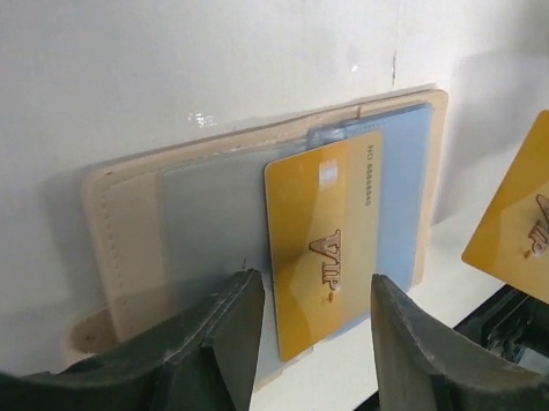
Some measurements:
Q: how far away is the gold credit card located at column 321, row 189 from the camera in this shot
Report lengths in cm. Return JSON.
A: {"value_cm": 16.6}
